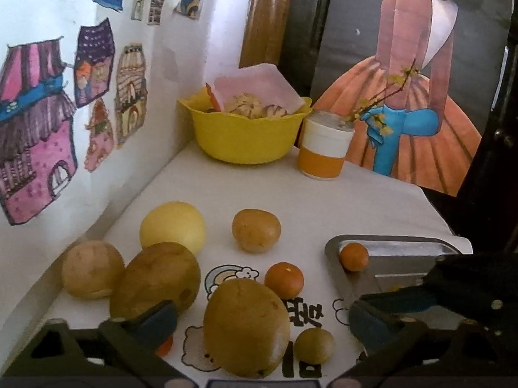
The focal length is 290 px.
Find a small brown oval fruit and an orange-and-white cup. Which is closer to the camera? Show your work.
Small brown oval fruit: at (257, 230), depth ~ 26.4 cm
Orange-and-white cup: at (327, 134), depth ~ 41.7 cm
Depths: 26.4 < 41.7
Answer: small brown oval fruit
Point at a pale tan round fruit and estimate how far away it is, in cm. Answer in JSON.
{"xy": [92, 268], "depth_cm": 17.2}
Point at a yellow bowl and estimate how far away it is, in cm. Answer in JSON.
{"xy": [231, 138], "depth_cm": 39.4}
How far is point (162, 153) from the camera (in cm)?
38.9
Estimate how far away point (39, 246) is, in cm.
15.1
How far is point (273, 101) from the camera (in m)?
0.422
